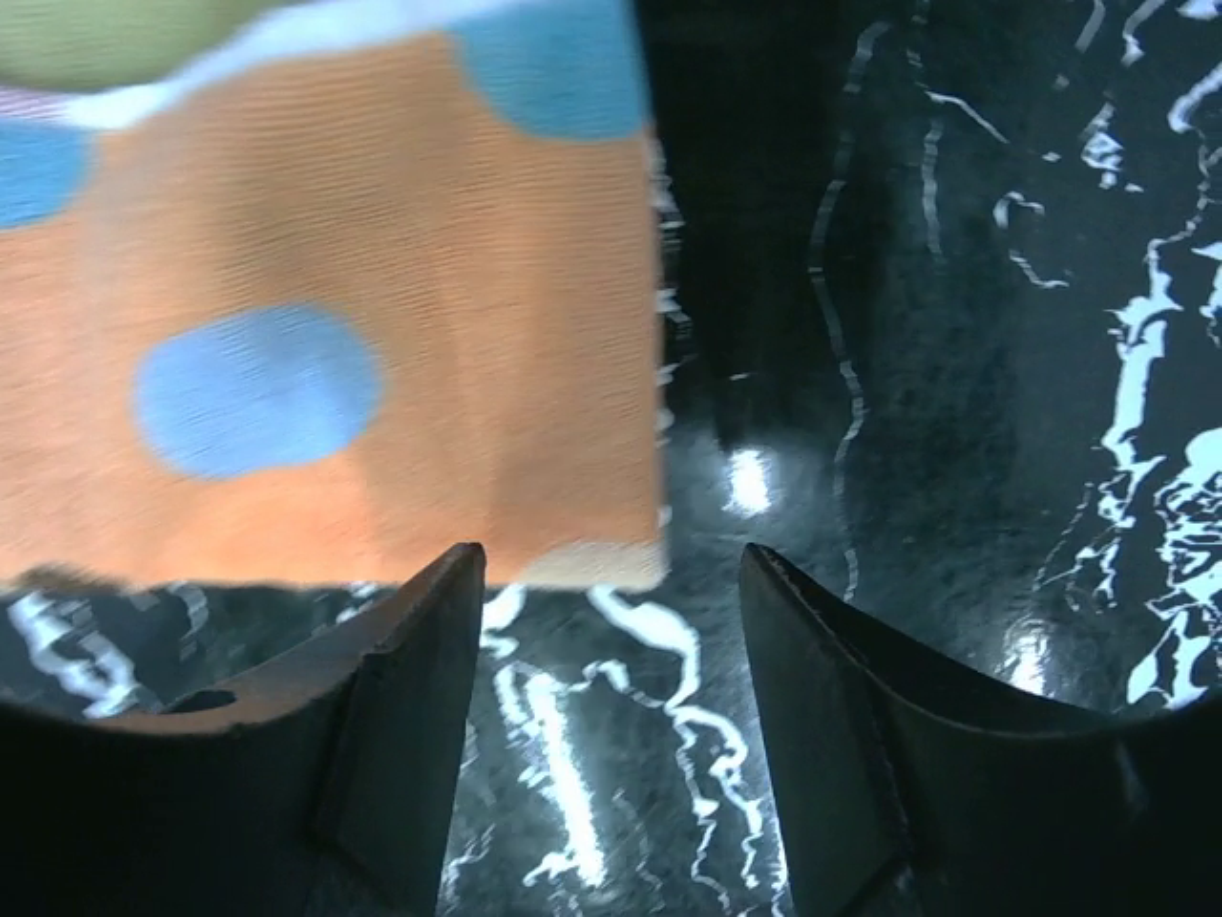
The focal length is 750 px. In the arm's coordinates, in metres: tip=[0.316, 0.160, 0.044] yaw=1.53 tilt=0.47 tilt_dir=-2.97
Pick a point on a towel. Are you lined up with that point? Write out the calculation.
Towel: pixel (329, 268)
Going straight down, the gripper lands at: (623, 502)
Gap right in the picture ≈ -0.057 m
Gap up in the picture ≈ 0.055 m
Picture right, in the arm's axes = (cos(yaw), sin(yaw)) = (cos(1.53), sin(1.53)) = (0.041, 0.999)
Picture up, in the arm's axes = (-sin(yaw), cos(yaw)) = (-0.999, 0.041)
Move = gap right · picture right + gap up · picture up = -0.057 · (0.041, 0.999) + 0.055 · (-0.999, 0.041) = (-0.057, -0.055) m
Target = tip + move = (0.316, 0.160) + (-0.057, -0.055) = (0.259, 0.105) m
Length of the move = √((-0.057)² + (-0.055)²) = 0.079 m
Lined up (within 0.02 m)? 0.079 ≥ 0.02, so no
